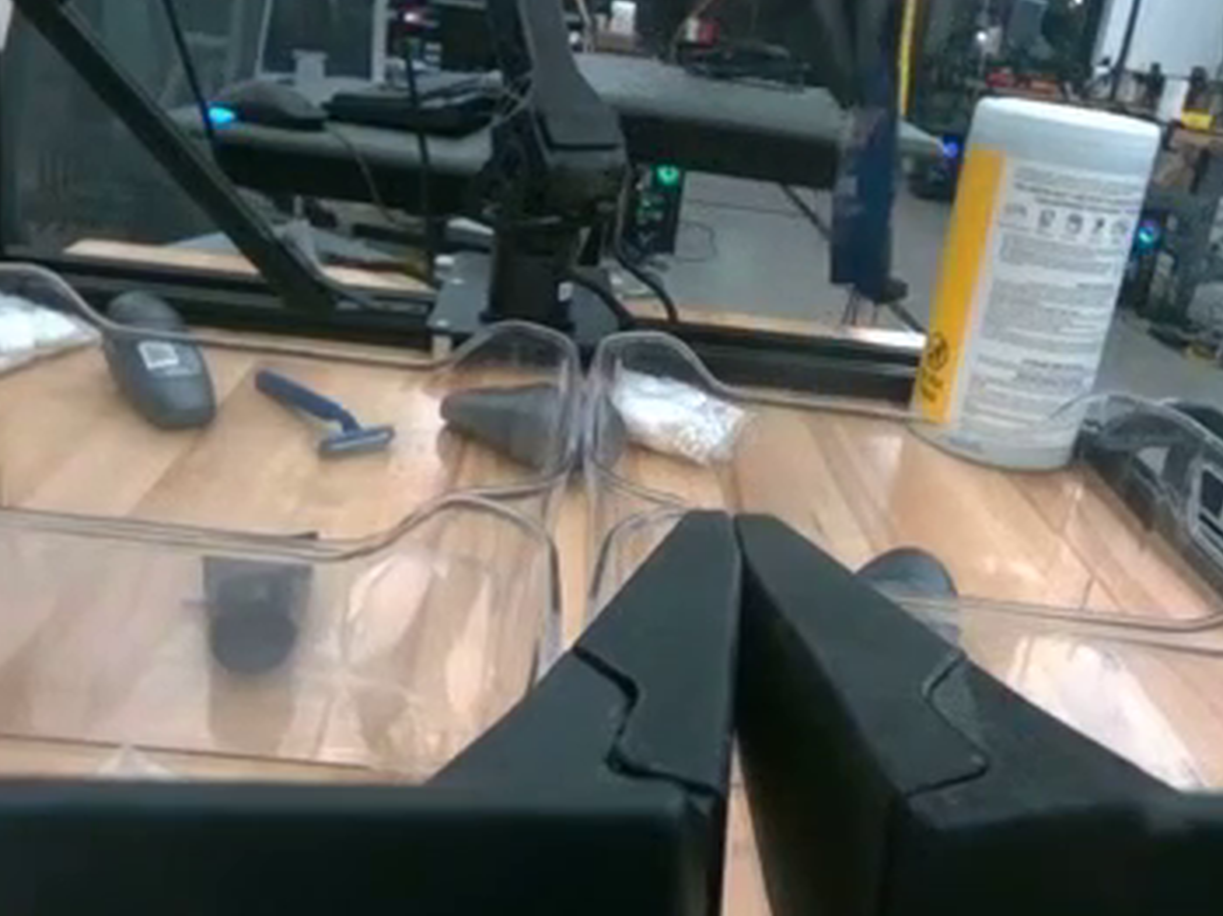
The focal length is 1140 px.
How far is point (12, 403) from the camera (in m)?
0.59
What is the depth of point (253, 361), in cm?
69.5
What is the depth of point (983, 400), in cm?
68.8
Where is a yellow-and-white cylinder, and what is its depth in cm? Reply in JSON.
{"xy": [1057, 166], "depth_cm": 64.0}
